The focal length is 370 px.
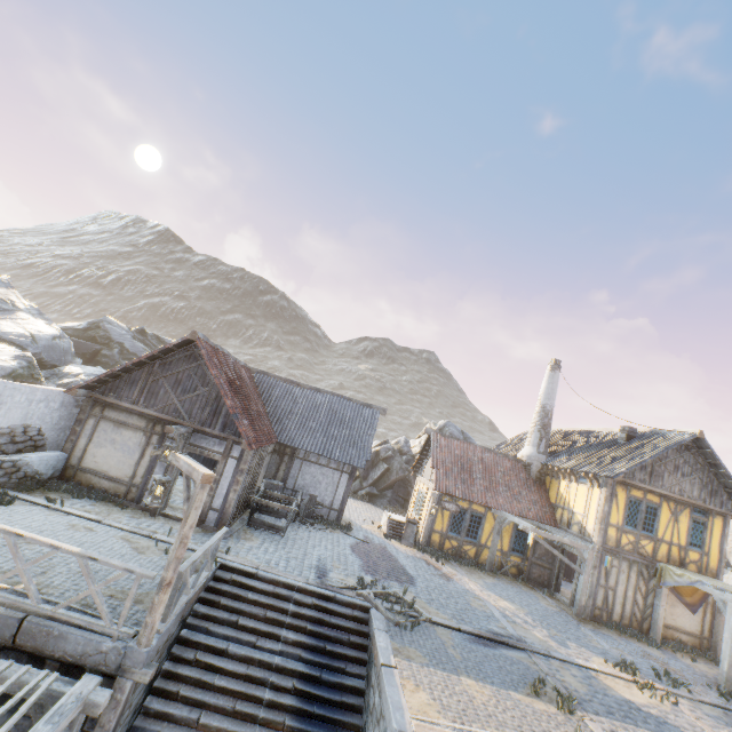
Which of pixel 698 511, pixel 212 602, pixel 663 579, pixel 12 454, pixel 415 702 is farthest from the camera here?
pixel 698 511

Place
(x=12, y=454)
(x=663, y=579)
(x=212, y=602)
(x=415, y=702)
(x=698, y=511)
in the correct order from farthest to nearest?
(x=698, y=511) → (x=663, y=579) → (x=12, y=454) → (x=212, y=602) → (x=415, y=702)

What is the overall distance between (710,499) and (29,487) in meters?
25.8

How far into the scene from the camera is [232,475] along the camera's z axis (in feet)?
40.6

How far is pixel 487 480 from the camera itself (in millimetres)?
19500

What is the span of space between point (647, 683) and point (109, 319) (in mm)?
36619

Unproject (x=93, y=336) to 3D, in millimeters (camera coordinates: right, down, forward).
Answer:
(-21148, -2261, 28375)

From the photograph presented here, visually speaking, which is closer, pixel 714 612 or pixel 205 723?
pixel 205 723

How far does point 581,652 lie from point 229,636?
10.9 m

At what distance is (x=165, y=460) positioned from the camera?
35.4 ft

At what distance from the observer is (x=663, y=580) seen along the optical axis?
49.3 ft

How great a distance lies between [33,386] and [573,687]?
17055 millimetres

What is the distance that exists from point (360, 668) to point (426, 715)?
2.70 metres

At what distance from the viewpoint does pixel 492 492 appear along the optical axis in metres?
19.0

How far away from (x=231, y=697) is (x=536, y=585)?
1517 cm

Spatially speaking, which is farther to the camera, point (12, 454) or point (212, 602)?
point (12, 454)

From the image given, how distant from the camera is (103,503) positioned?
11539mm

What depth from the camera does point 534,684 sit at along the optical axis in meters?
8.78

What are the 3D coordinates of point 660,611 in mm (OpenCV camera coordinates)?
(12121, 10097, 15062)

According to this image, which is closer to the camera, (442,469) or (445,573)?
(445,573)

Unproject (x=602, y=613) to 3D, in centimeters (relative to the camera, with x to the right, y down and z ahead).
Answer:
(983, 1031, 1523)

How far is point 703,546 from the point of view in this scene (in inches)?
631

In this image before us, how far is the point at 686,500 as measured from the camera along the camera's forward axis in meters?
16.0
